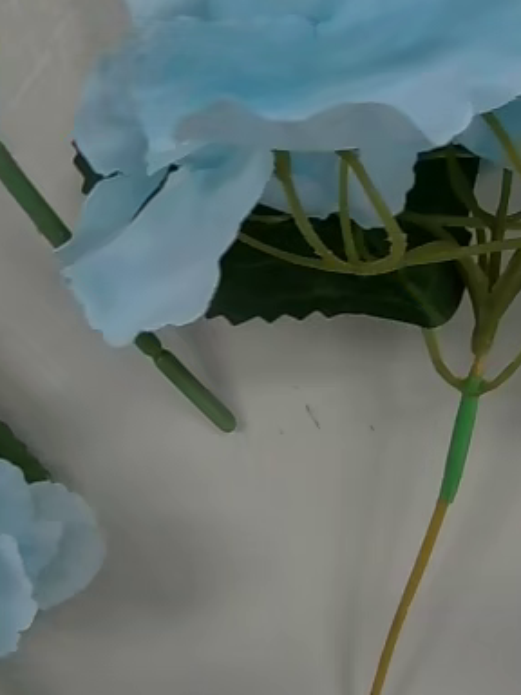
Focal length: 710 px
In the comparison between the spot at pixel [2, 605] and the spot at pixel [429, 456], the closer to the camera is the spot at pixel [2, 605].
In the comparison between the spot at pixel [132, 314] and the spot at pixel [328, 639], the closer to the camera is the spot at pixel [132, 314].
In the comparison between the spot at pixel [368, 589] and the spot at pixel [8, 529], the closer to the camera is the spot at pixel [8, 529].
